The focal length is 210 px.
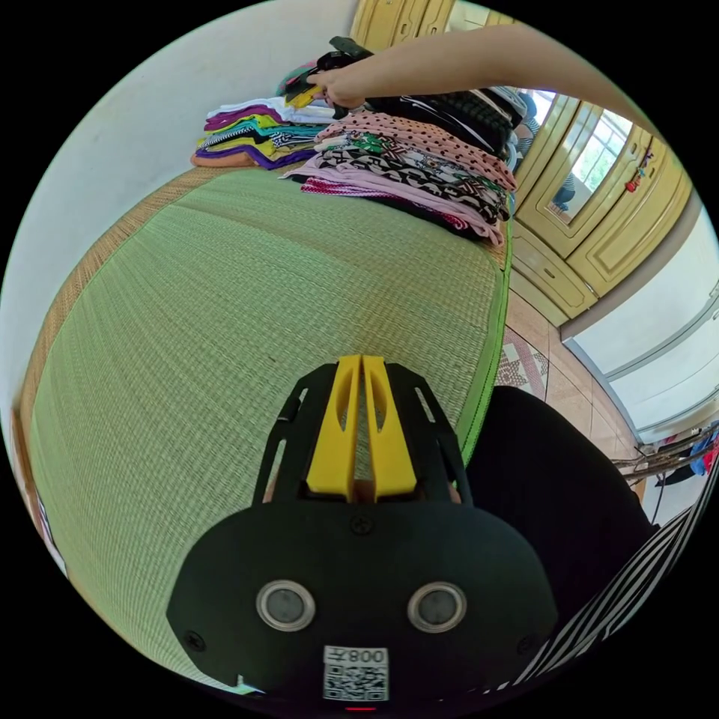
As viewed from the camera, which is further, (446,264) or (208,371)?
(446,264)

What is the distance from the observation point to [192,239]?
24.0 centimetres

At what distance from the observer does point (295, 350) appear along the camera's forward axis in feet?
0.618

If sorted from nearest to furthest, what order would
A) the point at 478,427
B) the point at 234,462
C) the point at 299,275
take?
1. the point at 234,462
2. the point at 478,427
3. the point at 299,275

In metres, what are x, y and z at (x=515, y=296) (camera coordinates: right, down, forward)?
(0.975, -0.447, 1.123)

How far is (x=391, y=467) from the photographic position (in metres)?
0.067

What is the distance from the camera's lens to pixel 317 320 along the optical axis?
0.206m

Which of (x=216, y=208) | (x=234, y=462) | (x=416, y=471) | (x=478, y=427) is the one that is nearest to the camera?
(x=416, y=471)

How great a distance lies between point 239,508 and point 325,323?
0.183 m

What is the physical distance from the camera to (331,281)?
229 millimetres

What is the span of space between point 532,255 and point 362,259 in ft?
4.801

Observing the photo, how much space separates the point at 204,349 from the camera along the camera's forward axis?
17.3 cm

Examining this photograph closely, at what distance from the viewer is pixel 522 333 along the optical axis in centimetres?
103.4

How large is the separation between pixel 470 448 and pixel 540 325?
1.444 metres

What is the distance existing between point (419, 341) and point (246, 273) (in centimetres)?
21.8

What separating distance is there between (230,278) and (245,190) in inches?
11.50

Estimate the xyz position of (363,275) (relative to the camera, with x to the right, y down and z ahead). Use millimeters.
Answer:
(-1, -106, 238)

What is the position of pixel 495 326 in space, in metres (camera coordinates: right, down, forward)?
(0.164, -0.049, 0.235)

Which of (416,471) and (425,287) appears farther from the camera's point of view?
(425,287)

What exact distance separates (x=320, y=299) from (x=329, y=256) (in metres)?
0.073

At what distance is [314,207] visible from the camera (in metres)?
0.295

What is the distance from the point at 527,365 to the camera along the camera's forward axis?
37.95 inches

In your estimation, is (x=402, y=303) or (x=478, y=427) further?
(x=402, y=303)
